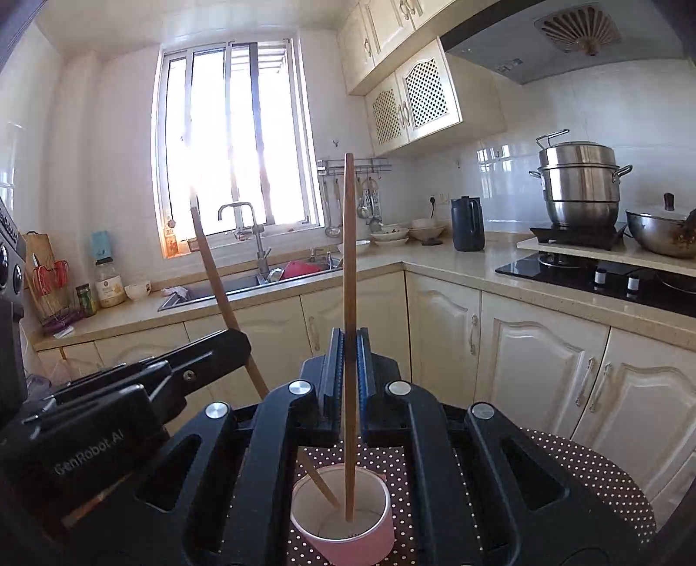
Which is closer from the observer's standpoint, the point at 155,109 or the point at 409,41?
the point at 409,41

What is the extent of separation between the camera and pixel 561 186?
56.0 cm

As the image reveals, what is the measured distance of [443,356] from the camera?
0.940m

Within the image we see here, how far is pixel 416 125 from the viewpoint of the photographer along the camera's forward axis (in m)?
1.157

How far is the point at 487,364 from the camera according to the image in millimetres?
725

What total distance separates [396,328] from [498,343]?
489mm

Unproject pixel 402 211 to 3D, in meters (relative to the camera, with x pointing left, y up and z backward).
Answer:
(-0.336, 0.366, -1.680)

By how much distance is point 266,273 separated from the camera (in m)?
1.265

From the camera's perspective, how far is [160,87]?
1.053 metres

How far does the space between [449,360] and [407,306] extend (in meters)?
0.296

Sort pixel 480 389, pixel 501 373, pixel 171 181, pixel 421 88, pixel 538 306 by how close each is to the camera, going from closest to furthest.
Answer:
pixel 538 306 → pixel 501 373 → pixel 480 389 → pixel 421 88 → pixel 171 181

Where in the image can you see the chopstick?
(213, 279)

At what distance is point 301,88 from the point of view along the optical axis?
1365mm

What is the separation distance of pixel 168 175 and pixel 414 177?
1541mm

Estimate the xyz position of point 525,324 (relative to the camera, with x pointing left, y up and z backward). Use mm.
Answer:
(-454, -144, -575)

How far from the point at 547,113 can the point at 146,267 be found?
2060 millimetres

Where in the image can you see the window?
(237,139)

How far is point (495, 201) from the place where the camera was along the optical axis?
1.215 meters
